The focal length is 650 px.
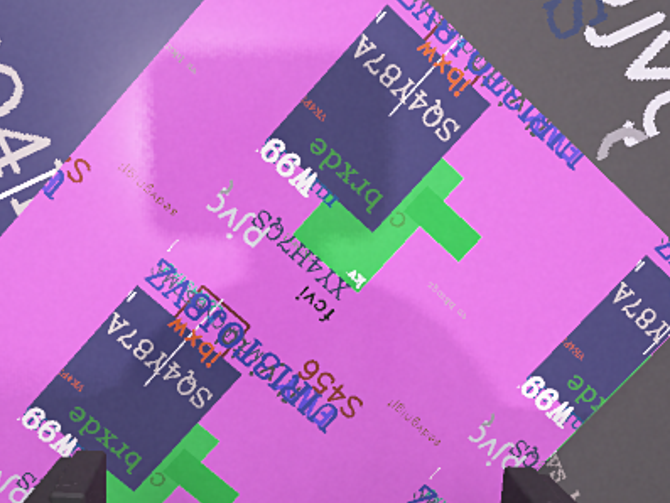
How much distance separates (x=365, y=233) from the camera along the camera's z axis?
0.505 ft

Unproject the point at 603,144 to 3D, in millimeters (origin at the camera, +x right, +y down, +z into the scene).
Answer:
(71, -29, 184)

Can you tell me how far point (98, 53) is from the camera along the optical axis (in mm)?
159

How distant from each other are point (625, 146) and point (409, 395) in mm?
90

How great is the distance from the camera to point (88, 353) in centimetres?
14.8

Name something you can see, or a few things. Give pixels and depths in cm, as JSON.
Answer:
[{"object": "book", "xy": [262, 331], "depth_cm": 15.4}]

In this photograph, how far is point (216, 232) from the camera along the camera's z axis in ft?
0.49

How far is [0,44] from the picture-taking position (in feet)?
0.51

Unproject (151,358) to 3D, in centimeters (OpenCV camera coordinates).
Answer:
(-4.4, 2.6, 15.1)

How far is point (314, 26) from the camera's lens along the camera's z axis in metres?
0.14

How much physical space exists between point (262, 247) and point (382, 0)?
62mm

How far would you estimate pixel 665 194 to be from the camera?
0.19m

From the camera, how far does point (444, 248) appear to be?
0.16m
